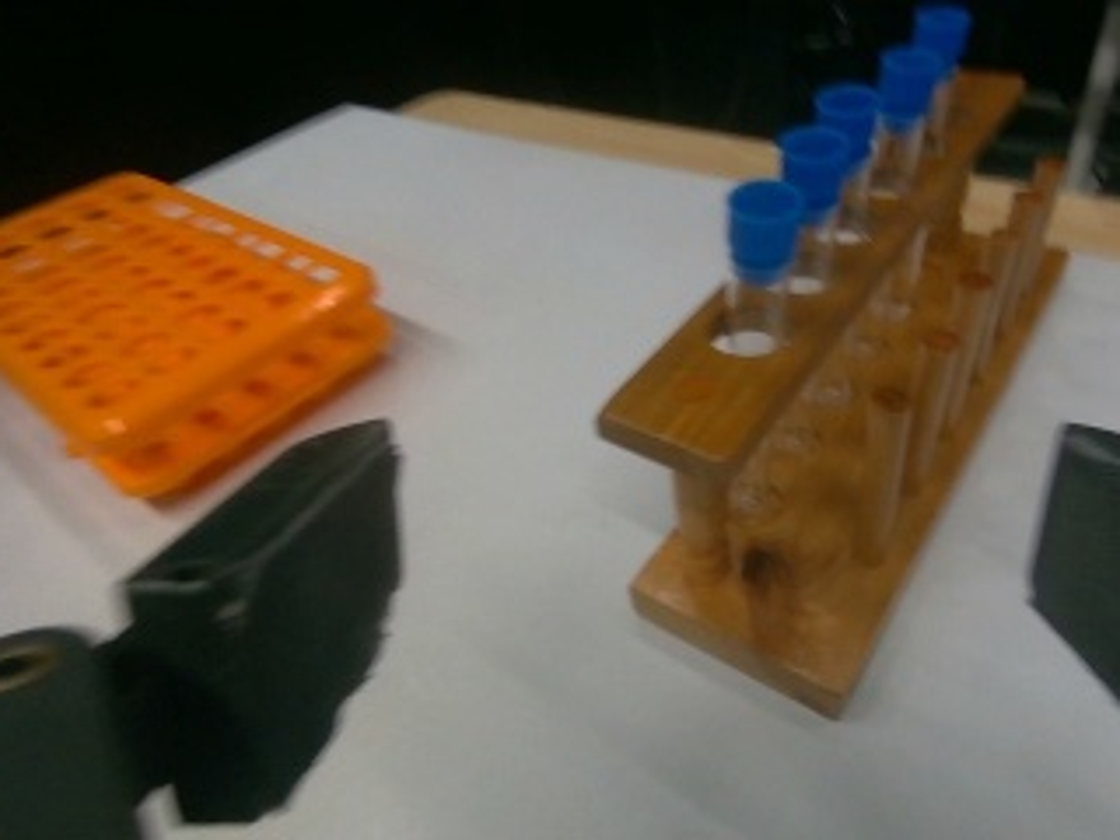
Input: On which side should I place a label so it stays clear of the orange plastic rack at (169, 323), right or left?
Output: Right.
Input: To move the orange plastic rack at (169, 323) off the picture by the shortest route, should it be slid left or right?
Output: Left.
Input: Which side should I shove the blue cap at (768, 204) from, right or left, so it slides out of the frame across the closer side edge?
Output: Left.
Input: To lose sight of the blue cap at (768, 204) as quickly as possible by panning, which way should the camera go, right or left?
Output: Left.
